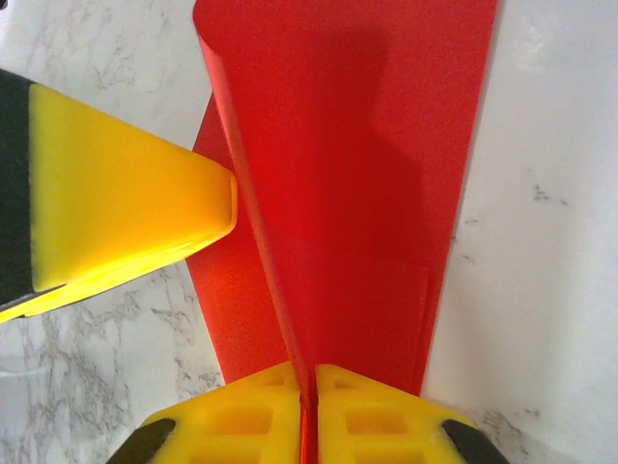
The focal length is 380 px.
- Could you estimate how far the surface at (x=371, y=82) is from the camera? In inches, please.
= 4.1
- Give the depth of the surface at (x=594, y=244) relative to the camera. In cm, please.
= 6.9
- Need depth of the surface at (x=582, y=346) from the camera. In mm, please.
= 67
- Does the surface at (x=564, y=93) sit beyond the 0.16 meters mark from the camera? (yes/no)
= No.
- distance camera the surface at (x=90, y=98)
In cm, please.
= 26.2
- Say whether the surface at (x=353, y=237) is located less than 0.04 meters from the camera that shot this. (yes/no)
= No.
